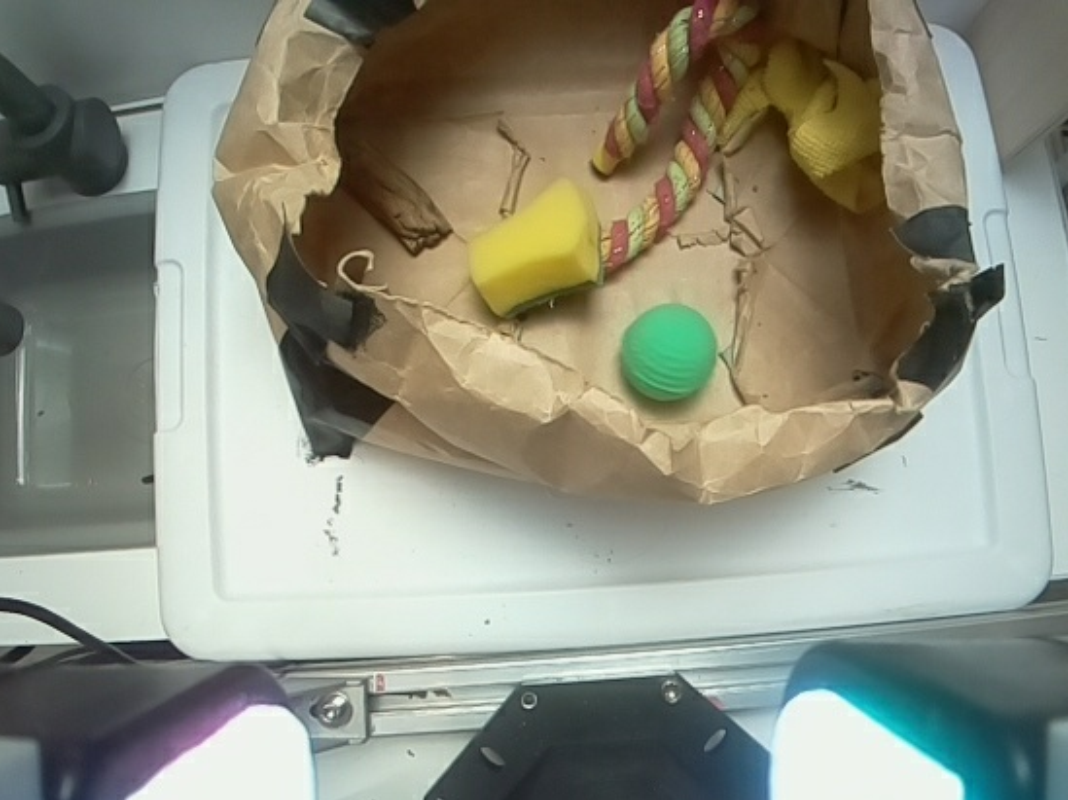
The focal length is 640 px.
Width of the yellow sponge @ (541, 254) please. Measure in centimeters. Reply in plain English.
To grasp the yellow sponge @ (541, 254), the gripper must open about 3.7 cm.
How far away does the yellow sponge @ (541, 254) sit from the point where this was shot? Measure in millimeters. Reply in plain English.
Along the camera's viewing axis, the yellow sponge @ (541, 254) is 258 mm out.
